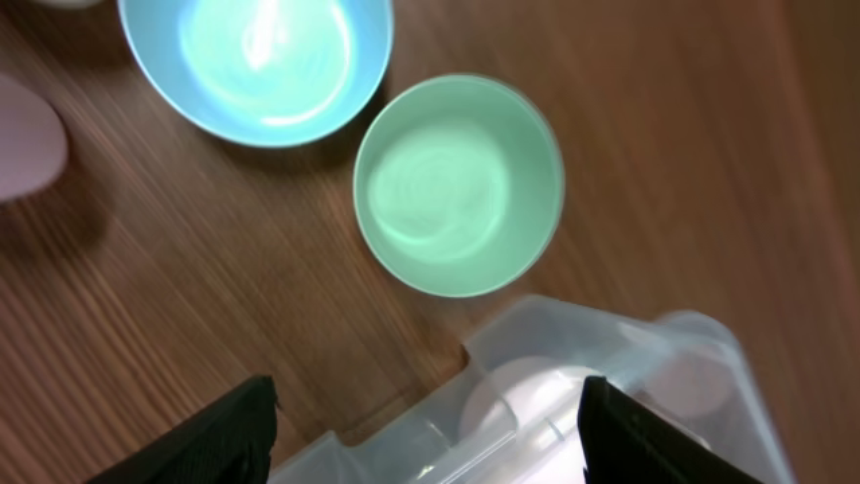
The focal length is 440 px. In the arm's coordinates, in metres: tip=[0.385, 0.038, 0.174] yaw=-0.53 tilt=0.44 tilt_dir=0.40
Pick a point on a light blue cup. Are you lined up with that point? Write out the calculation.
Light blue cup: pixel (264, 66)
Spot straight below the gripper: (347, 266)
Gap right in the picture ~ -0.046 m
Gap up in the picture ~ 0.116 m
Picture right, in the arm's axes = (cos(yaw), sin(yaw)) = (cos(-0.53), sin(-0.53)) = (0.863, -0.506)
Picture up, in the arm's axes = (-sin(yaw), cos(yaw)) = (0.506, 0.863)
Move = gap right * picture right + gap up * picture up = -0.046 * (0.863, -0.506) + 0.116 * (0.506, 0.863) = (0.019, 0.123) m
Goal = tip + move = (0.385, 0.038) + (0.019, 0.123) = (0.404, 0.161) m
Length of the move = sqrt(0.019**2 + 0.123**2) = 0.124 m
Lined up (within 0.02 m)? 0.124 >= 0.02, so no
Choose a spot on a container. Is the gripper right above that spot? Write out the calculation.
Container: pixel (417, 448)
Spot straight below the gripper: (347, 266)
Gap right in the picture ~ 0.044 m
Gap up in the picture ~ -0.125 m
Picture right, in the arm's axes = (cos(yaw), sin(yaw)) = (cos(-0.53), sin(-0.53)) = (0.863, -0.506)
Picture up, in the arm's axes = (-sin(yaw), cos(yaw)) = (0.506, 0.863)
Move = gap right * picture right + gap up * picture up = 0.044 * (0.863, -0.506) + (-0.125) * (0.506, 0.863) = (-0.025, -0.130) m
Goal = tip + move = (0.385, 0.038) + (-0.025, -0.130) = (0.360, -0.092) m
Length of the move = sqrt((-0.025)**2 + (-0.130)**2) = 0.132 m
Lined up (within 0.02 m)? 0.132 >= 0.02, so no
